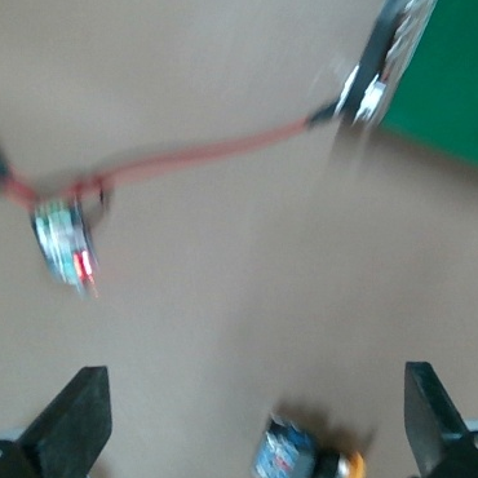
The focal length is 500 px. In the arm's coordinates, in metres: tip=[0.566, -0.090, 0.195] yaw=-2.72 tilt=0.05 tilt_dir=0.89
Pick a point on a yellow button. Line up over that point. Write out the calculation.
Yellow button: at (314, 467)
Spot straight below the gripper: (291, 240)
Offset right in the picture ≈ 0.015 m
Offset up in the picture ≈ -0.165 m
Picture right, in the arm's axes = (cos(yaw), sin(yaw)) = (cos(-2.72), sin(-2.72)) = (-0.912, -0.409)
Picture up, in the arm's axes = (-sin(yaw), cos(yaw)) = (0.409, -0.912)
Move = offset right * picture right + offset up * picture up = 0.015 * (-0.912, -0.409) + (-0.165) * (0.409, -0.912) = (-0.081, 0.144) m
Target = tip + move = (0.566, -0.090) + (-0.081, 0.144) = (0.485, 0.054) m
Distance to move = sqrt((-0.081)^2 + 0.144^2) = 0.165 m
Lined up before moving (within 0.02 m)? 0.165 >= 0.02, so no
